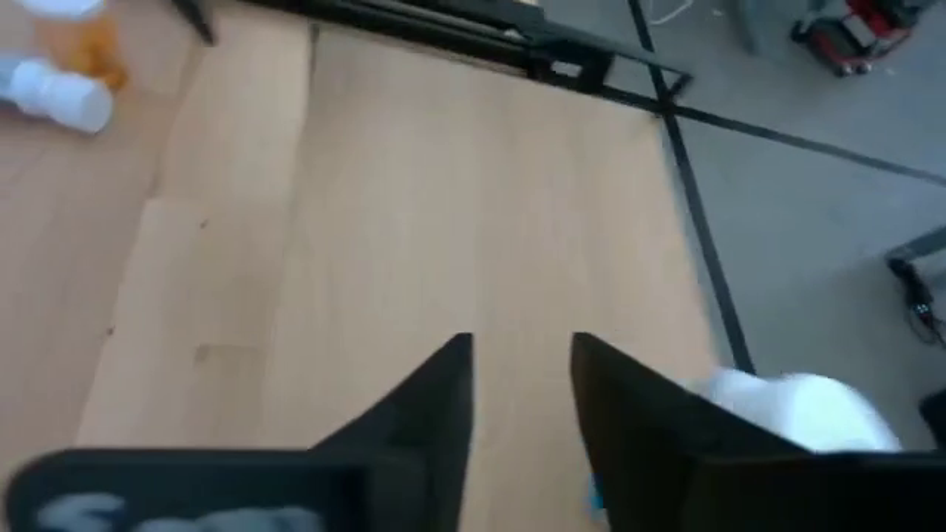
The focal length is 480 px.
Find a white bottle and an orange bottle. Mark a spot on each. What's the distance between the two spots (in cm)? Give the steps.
White bottle: pixel (50, 93), depth ≈ 29.0 cm
Orange bottle: pixel (77, 37), depth ≈ 29.4 cm
Difference across the image ≈ 3.8 cm
Depth difference = 29.4 - 29.0 = 0.4 cm
Straight-line distance = √(difference across the image² + depth difference²) = √(3.8² + 0.4²) = 3.8 cm
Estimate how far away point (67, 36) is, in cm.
29.4
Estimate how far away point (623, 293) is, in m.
0.22
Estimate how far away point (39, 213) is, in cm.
28.7
